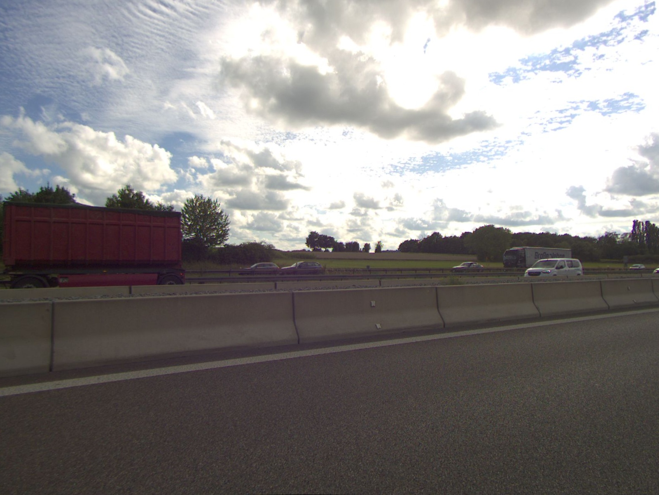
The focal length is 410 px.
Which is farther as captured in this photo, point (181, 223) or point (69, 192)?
point (69, 192)

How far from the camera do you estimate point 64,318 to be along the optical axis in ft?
16.6

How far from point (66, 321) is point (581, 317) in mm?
10663

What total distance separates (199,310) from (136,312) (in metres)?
0.89

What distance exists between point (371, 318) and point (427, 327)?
1.28m

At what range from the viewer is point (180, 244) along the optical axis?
18232mm

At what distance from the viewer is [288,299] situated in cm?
693

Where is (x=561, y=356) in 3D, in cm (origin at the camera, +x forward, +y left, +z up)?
(623, -344, -155)

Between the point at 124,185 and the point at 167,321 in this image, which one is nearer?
the point at 167,321

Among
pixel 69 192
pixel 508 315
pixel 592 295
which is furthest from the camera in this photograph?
pixel 69 192

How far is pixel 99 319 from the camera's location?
5293 millimetres

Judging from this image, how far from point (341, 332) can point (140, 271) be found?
13.1 m

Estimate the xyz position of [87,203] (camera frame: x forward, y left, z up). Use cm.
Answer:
(1607, 992, 172)

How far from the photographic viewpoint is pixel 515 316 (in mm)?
10031

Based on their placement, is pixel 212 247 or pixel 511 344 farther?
pixel 212 247

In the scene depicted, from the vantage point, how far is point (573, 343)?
7.12 metres

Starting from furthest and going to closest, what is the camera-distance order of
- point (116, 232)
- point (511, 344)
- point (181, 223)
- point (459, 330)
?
point (181, 223), point (116, 232), point (459, 330), point (511, 344)

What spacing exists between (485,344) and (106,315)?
588 centimetres

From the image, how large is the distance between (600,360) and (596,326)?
10.9 feet

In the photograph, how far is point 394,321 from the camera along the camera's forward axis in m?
8.02

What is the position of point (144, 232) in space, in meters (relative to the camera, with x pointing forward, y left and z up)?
(17.34, 8.12, 0.66)

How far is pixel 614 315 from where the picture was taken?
1064 cm

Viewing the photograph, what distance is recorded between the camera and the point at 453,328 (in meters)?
8.20
